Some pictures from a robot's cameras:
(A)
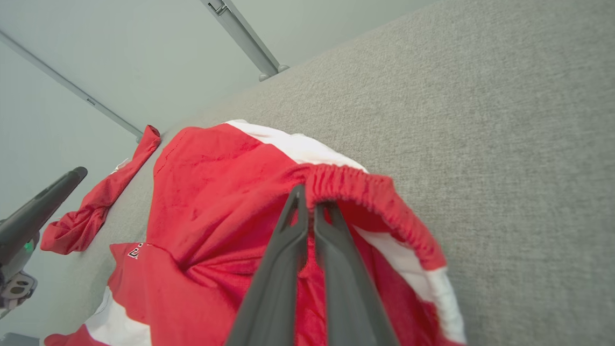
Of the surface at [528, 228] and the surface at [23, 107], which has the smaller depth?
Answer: the surface at [528, 228]
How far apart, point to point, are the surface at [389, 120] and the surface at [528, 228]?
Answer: 3.8 in
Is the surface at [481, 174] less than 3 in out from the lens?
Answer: nope
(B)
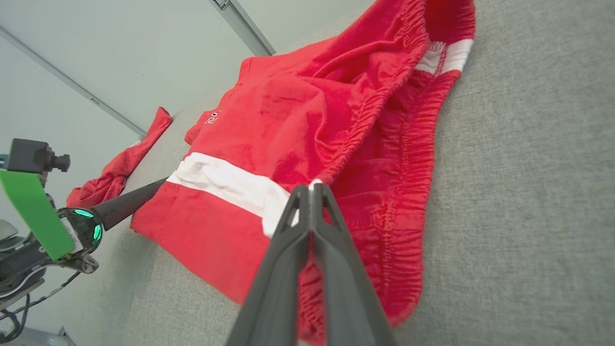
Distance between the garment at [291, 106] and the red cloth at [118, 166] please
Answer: 17.3 in
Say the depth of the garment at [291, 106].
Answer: 7.1 in
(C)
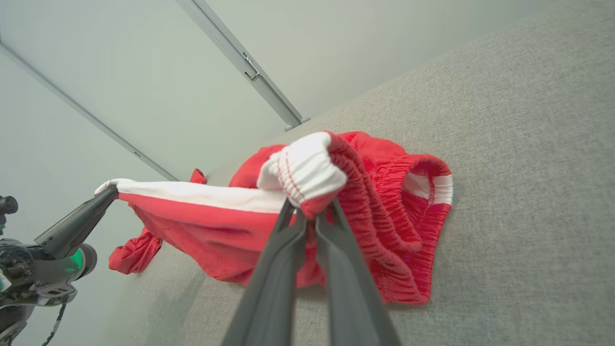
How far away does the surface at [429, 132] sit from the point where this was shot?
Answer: 9.2 in
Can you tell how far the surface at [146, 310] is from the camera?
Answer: 15.1 in
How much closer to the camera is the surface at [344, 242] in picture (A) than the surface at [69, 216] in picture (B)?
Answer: 5.6 in
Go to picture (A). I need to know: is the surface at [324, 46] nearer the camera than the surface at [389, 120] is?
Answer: nope
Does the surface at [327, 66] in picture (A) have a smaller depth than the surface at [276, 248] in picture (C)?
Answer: nope
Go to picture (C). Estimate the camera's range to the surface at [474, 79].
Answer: 9.6 in
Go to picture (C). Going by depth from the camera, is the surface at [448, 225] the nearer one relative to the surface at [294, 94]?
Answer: yep
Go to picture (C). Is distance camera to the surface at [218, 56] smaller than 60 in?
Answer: yep
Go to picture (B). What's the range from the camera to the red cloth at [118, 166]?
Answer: 18.5 in
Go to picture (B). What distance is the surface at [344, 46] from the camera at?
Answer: 7.2 in
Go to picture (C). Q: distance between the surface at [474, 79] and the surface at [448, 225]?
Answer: 6.1 in
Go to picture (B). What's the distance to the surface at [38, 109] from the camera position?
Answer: 41.4 in
